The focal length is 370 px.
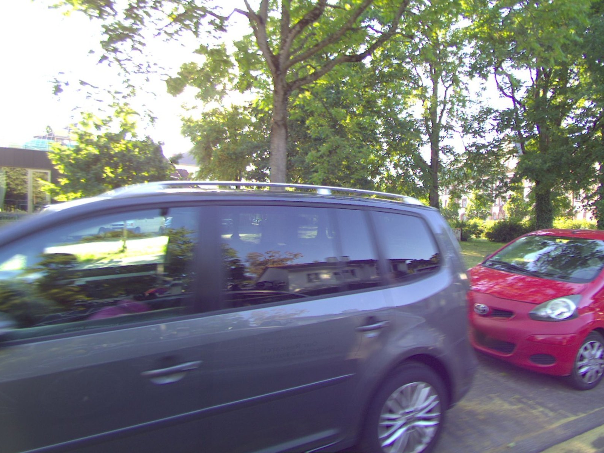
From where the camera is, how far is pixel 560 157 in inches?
547

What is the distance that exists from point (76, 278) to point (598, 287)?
460 cm

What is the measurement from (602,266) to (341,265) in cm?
320

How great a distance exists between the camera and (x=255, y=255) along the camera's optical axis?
312 cm

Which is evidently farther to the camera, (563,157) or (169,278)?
(563,157)

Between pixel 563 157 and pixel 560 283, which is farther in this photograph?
pixel 563 157

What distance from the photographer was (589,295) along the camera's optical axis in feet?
11.2

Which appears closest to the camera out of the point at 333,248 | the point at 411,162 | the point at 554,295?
the point at 333,248

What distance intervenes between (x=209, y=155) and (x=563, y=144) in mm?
20905

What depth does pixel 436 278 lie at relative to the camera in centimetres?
234

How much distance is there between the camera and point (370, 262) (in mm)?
2093

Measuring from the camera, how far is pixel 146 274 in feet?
9.88

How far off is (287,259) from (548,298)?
8.74 ft

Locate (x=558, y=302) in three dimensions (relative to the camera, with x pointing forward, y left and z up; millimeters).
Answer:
(3452, -2482, -709)

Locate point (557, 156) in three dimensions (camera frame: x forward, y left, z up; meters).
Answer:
(14.47, -10.33, 2.73)

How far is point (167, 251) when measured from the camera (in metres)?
2.94

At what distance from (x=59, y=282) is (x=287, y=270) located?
1710 mm

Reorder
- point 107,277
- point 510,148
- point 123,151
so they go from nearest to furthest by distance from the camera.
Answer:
point 107,277 < point 123,151 < point 510,148

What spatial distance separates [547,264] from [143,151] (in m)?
15.1

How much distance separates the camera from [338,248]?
6.69ft

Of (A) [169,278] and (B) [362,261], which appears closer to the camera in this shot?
(B) [362,261]

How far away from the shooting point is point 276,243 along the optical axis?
320 cm

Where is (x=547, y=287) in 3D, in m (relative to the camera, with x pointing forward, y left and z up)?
(3.55, -2.45, -0.59)
